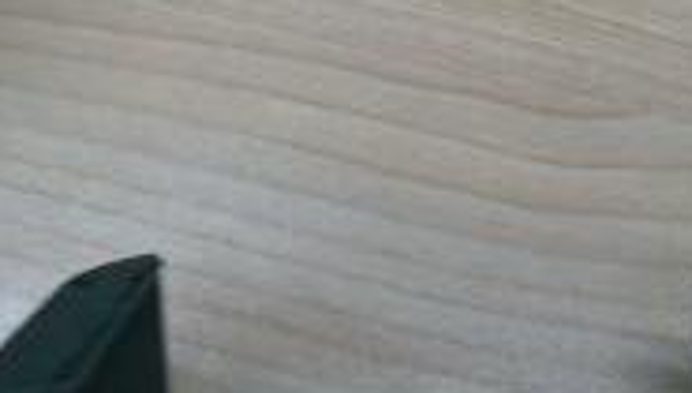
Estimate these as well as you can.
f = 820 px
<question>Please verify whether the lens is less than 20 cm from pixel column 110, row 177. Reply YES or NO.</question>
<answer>YES</answer>
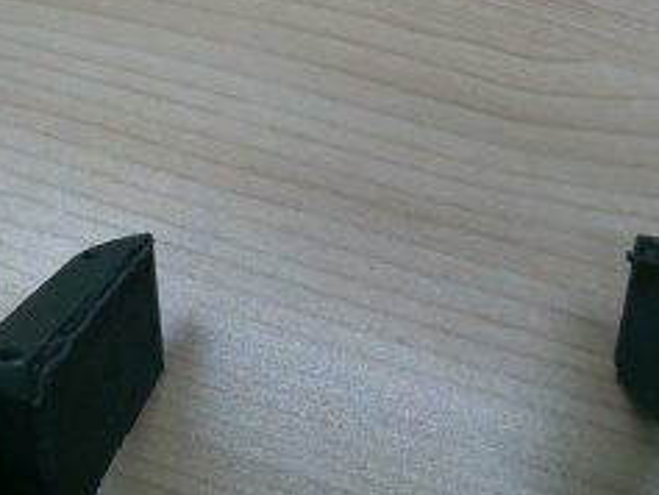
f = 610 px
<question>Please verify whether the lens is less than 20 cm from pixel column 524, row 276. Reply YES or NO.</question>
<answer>YES</answer>
